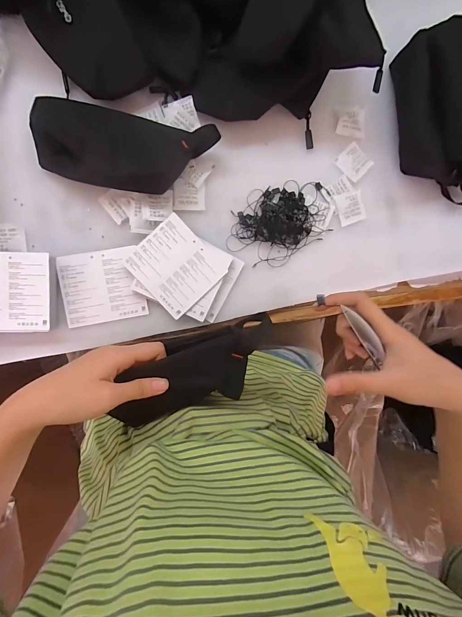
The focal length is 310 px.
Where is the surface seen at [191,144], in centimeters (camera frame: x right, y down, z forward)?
(-4.7, -19.4, 36.5)

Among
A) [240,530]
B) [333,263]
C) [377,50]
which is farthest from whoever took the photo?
[333,263]

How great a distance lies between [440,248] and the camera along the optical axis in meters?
0.429

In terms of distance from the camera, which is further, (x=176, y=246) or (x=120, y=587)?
(x=176, y=246)

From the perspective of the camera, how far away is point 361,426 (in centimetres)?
62.2

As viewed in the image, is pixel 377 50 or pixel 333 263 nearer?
pixel 377 50

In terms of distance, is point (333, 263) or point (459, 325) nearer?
point (333, 263)

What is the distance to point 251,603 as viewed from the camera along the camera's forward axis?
0.609ft

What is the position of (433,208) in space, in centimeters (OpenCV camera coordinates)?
(28.1, -13.9, 42.9)

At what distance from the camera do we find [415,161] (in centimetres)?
41.2

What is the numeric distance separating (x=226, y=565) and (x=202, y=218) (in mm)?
348

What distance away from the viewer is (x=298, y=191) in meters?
0.411

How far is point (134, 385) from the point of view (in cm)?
29.0

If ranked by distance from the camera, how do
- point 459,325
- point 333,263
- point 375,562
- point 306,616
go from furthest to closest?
1. point 459,325
2. point 333,263
3. point 375,562
4. point 306,616

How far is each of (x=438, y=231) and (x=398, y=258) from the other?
64 mm

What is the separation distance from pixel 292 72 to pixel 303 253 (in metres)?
0.208

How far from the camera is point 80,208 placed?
384 millimetres

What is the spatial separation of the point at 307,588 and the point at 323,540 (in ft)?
0.106

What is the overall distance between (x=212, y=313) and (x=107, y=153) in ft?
0.712

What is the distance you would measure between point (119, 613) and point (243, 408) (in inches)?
7.94

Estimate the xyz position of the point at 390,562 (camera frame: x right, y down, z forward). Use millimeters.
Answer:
(108, 173, 210)

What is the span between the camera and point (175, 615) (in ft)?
0.570

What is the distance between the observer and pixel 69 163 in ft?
1.170
